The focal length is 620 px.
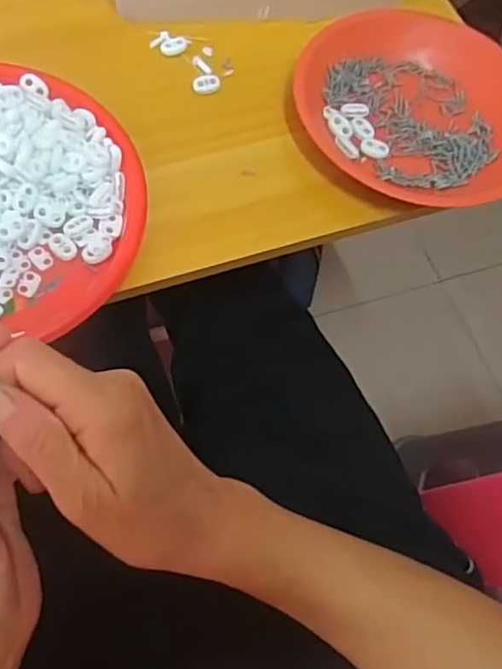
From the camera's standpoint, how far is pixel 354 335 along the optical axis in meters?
0.979

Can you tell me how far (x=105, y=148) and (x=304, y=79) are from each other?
0.167 metres

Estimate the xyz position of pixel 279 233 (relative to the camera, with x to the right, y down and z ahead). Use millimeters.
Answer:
(17, -77, 475)

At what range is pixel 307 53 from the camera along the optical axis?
19.58 inches

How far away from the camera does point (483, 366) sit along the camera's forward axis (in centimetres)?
102.4

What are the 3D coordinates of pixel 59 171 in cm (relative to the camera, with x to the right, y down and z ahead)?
(-13.8, -11.7, 42.7)

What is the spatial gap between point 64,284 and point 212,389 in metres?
0.174

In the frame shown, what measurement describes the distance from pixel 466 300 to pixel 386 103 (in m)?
0.635

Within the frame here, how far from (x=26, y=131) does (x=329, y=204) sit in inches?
9.04

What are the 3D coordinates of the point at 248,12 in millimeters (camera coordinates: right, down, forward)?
(-6, -277, 540)

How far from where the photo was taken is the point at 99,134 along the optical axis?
1.438ft

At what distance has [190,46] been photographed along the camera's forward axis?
516 millimetres

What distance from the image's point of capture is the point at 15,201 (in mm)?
414

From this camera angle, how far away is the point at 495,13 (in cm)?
95.9

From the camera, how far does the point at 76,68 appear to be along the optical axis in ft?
1.618

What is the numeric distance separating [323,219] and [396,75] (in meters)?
0.157

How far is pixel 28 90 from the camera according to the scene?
43.8 cm
